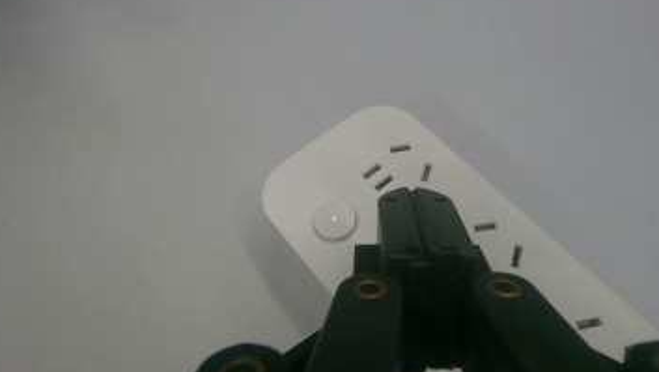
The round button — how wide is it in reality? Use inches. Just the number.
0.6
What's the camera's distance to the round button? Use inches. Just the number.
5.4
